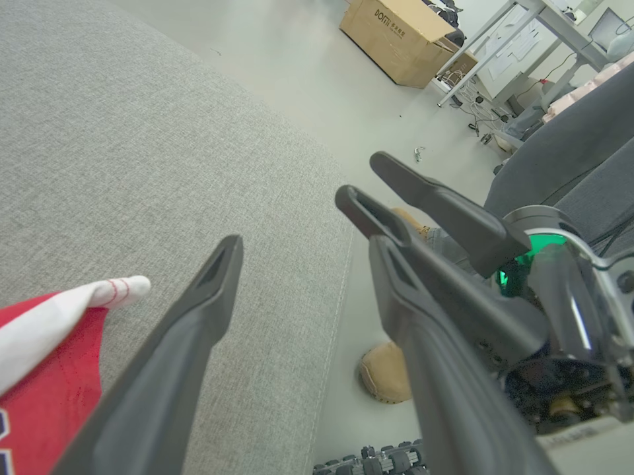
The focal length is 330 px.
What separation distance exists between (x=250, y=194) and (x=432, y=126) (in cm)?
182.6

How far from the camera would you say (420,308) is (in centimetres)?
7.5

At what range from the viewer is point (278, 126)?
349mm

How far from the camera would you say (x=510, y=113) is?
10.088 ft

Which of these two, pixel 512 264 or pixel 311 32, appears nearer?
pixel 512 264

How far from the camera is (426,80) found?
6.914ft

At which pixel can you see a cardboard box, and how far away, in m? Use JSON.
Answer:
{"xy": [394, 39], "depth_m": 1.833}

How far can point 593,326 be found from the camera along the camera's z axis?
4.05 inches

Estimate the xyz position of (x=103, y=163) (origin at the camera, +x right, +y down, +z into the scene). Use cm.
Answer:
(-13.7, -4.7, 19.5)

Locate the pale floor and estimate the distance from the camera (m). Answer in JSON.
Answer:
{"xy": [302, 80], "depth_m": 1.410}

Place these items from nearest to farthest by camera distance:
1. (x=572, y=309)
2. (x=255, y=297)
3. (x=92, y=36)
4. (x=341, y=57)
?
1. (x=572, y=309)
2. (x=255, y=297)
3. (x=92, y=36)
4. (x=341, y=57)

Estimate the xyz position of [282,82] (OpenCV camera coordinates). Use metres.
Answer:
(-0.144, -0.648, 1.312)

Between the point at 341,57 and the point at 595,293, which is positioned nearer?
the point at 595,293

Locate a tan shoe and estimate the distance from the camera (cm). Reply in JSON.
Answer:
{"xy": [384, 372], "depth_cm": 61.1}

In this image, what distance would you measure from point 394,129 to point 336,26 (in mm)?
1078

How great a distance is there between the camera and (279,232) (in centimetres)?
25.8

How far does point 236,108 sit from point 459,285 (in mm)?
291

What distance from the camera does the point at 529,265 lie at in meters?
0.15

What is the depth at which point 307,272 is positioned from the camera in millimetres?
258

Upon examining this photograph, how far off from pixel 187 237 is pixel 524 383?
18.3 centimetres
